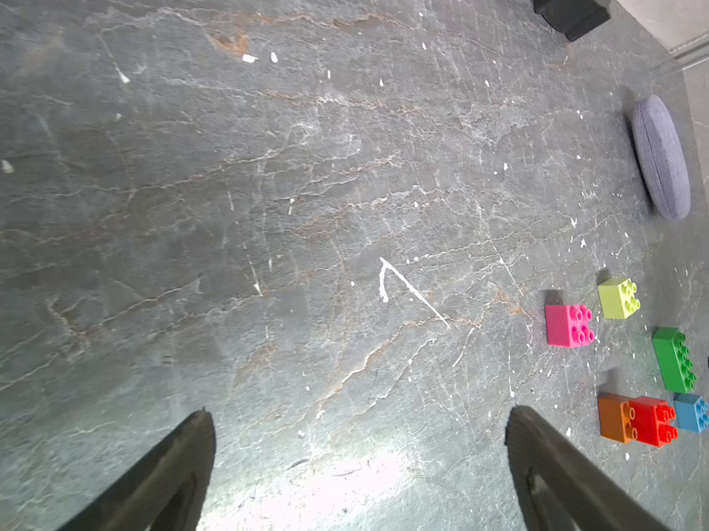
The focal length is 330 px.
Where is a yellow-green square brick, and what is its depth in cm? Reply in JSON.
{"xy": [616, 292], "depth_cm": 33.3}
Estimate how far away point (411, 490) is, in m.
0.193
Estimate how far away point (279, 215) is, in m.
0.172
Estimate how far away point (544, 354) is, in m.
0.280
